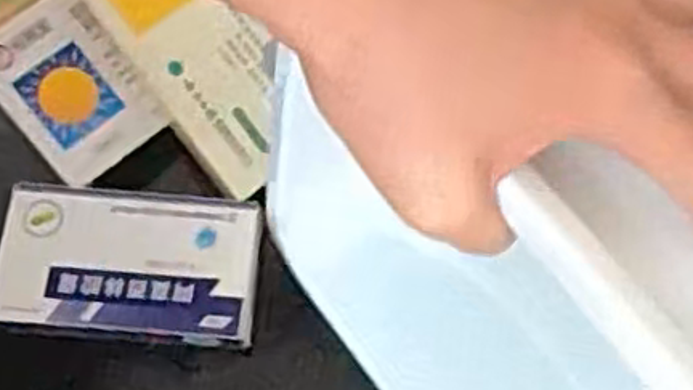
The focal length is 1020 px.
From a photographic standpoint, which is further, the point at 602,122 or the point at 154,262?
the point at 154,262

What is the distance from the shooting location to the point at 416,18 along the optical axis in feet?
0.855

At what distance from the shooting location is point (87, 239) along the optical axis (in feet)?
1.639

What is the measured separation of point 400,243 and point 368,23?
26.0 centimetres

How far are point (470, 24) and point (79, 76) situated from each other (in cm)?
29.7

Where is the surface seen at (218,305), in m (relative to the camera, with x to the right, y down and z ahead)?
(-0.059, 0.052, 0.486)

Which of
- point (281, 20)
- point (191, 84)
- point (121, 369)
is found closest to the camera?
point (281, 20)

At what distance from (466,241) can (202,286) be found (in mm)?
233

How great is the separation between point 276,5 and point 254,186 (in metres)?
0.251

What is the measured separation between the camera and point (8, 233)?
49.8cm

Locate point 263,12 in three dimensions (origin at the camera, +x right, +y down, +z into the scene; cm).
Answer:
(-2.1, -4.7, 25.9)

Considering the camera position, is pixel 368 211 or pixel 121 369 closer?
pixel 368 211

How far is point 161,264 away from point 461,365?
0.498ft

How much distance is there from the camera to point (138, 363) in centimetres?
65.3

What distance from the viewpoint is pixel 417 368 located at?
19.61 inches

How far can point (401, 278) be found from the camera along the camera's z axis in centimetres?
50.7

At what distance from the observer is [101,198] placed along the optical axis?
1.651 feet

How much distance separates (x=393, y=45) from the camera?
25.9 centimetres

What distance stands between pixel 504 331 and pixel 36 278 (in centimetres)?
22.5

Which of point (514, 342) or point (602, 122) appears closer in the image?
point (602, 122)

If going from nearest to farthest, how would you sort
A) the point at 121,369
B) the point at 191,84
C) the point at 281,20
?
1. the point at 281,20
2. the point at 191,84
3. the point at 121,369

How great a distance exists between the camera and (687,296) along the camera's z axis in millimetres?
272

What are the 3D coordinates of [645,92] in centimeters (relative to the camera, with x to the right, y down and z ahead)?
(7.9, -2.7, 26.5)
